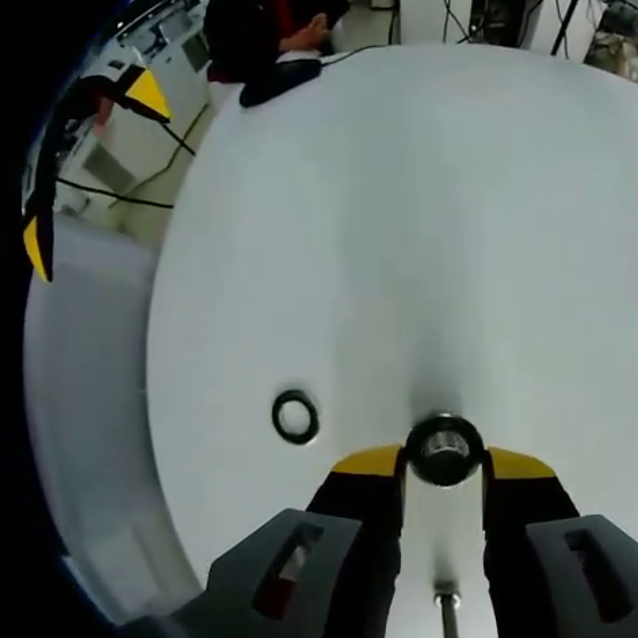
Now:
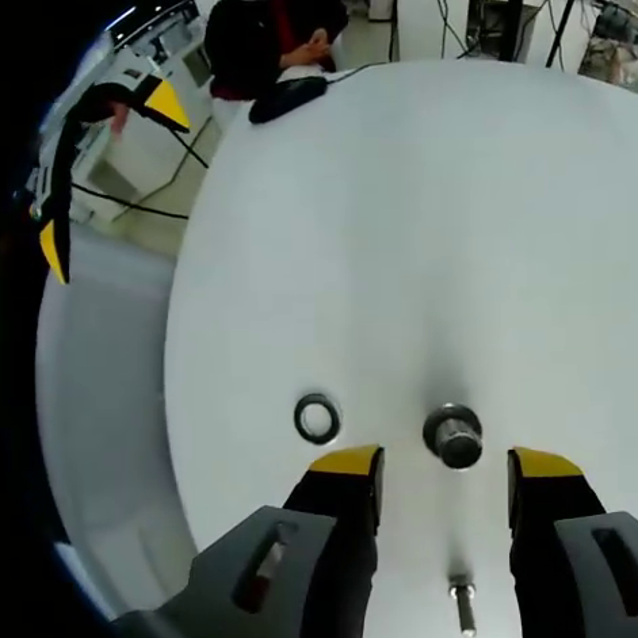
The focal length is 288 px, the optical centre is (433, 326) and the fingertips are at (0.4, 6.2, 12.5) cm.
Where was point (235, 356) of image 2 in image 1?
[214, 349]
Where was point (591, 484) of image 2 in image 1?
[564, 486]
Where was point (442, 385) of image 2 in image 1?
[431, 387]
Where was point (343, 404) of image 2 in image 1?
[323, 402]
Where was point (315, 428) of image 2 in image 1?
[293, 426]
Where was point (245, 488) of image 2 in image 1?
[229, 487]
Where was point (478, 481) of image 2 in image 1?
[468, 490]
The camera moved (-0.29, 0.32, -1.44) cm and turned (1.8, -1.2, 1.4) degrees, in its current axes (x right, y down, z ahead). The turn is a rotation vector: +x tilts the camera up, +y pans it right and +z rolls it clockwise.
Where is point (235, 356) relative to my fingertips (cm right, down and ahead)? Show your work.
In image 1: (214, 349)
Lens distortion: too large to triangulate
Depth by eye ≈ 18.6 cm
Right of the camera ≈ -15.5 cm
Down from the camera ≈ 2.4 cm
Offset = (right, down, depth) − fingertips = (-15.5, 2.4, 18.6) − (0.4, 6.2, 12.5) = (-15.9, -3.8, 6.1) cm
Between the fingers? no
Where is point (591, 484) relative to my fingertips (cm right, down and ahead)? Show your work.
In image 1: (564, 486)
Lens distortion: too large to triangulate
Depth by eye ≈ 16.4 cm
Right of the camera ≈ 11.6 cm
Down from the camera ≈ 11.6 cm
Offset = (right, down, depth) − fingertips = (11.6, 11.6, 16.4) − (0.4, 6.2, 12.5) = (11.2, 5.4, 3.9) cm
Between the fingers? no
